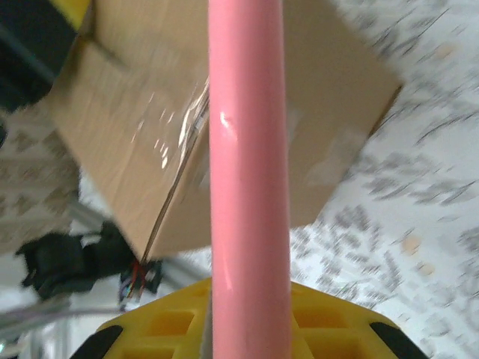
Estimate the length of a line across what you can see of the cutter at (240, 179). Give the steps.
True size ≈ 1.3 cm
Endpoints: (209, 180), (287, 178)
Apparent size = √((287 - 209)² + (180 - 178)²) = 78 px
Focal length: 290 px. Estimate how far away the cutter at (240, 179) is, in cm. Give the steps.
Distance = focal length · true size / apparent size = 290 · 1.3 / 78 = 4.8 cm
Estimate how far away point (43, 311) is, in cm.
69.9
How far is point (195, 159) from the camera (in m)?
0.116
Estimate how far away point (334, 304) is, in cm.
7.1
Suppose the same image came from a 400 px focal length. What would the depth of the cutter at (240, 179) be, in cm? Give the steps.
Distance = focal length · true size / apparent size = 400 · 1.3 / 78 = 6.7 cm
